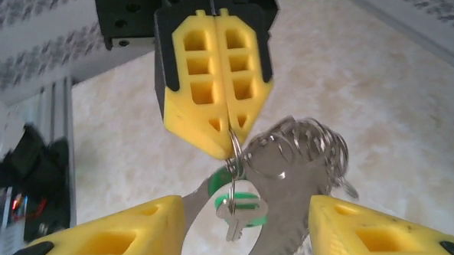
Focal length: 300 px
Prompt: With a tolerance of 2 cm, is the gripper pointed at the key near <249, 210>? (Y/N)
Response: N.

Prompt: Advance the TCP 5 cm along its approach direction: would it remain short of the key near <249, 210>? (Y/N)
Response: N.

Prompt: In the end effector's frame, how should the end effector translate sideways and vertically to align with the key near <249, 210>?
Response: Right: 0.1 cm; down: 3.1 cm.

